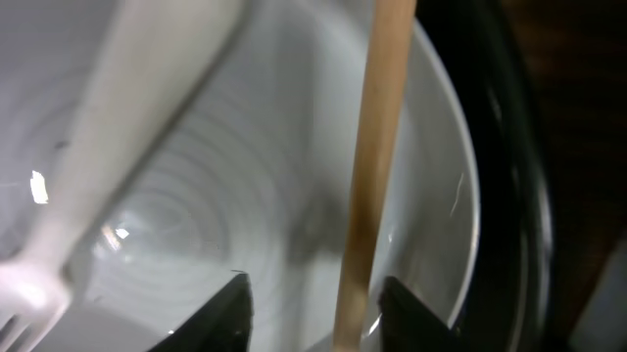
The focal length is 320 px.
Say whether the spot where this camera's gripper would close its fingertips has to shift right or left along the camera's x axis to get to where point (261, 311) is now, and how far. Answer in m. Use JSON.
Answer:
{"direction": "left", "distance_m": 0.019}

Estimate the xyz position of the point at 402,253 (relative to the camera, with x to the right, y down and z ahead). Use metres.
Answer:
(0.030, 0.025, 0.103)

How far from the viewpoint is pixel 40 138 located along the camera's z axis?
94mm

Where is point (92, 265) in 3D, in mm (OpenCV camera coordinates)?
(-78, 32, 113)

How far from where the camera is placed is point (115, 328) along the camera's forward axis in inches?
4.92

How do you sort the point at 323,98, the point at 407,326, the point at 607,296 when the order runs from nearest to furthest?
the point at 407,326, the point at 323,98, the point at 607,296

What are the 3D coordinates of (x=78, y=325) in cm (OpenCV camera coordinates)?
(-9.1, 5.9, 12.3)

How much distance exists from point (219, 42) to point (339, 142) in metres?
0.042

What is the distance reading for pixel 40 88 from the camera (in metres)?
0.089

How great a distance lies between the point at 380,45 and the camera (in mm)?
70

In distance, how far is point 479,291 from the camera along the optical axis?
0.109 meters

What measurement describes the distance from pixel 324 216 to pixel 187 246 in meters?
0.050

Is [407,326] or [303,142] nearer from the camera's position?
[407,326]

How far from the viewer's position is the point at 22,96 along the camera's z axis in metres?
0.090

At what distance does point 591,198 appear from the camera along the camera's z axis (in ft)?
0.349

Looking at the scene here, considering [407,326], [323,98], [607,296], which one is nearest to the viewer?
[407,326]

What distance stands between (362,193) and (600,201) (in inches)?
3.40

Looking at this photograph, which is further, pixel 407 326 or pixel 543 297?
pixel 543 297

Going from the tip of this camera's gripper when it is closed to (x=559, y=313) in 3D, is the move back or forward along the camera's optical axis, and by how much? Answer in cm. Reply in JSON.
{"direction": "forward", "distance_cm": 2.7}

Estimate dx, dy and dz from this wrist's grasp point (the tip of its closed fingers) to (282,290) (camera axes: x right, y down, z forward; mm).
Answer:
(-10, 8, 23)

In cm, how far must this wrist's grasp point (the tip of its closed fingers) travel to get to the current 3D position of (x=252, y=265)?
2.8

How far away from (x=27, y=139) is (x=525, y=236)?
0.503 feet

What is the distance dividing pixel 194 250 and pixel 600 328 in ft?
0.475

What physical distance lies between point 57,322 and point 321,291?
10.2cm

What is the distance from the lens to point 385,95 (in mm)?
74

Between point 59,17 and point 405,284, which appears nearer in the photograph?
point 59,17

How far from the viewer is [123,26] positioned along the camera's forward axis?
81 mm
